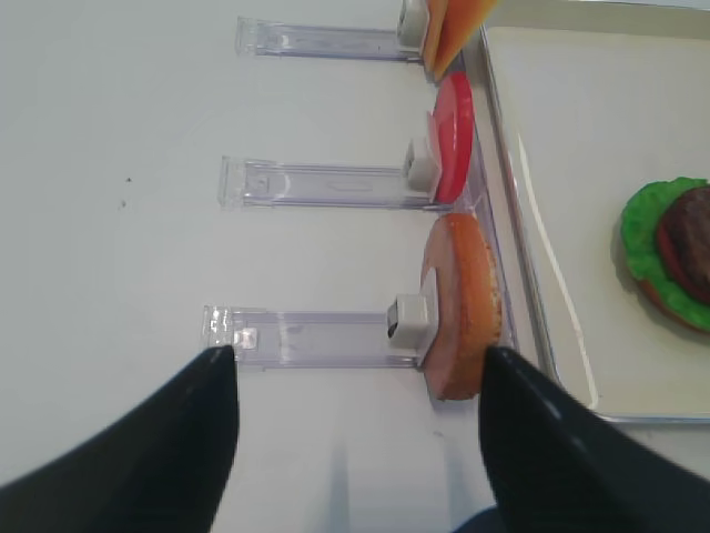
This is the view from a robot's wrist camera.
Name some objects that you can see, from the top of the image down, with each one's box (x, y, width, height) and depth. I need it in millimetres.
1. white tray: [474, 0, 236, 423]; 447 mm
2. clear plastic rail: [235, 17, 185, 45]; 453 mm
3. clear plastic rail: [219, 157, 231, 54]; 376 mm
4. green toy lettuce: [621, 177, 89, 155]; 363 mm
5. toy burger bun: [621, 178, 89, 156]; 349 mm
6. brown toy patty: [656, 185, 54, 119]; 337 mm
7. toy burger bun: [422, 213, 79, 187]; 237 mm
8. clear plastic rail: [202, 306, 215, 63]; 319 mm

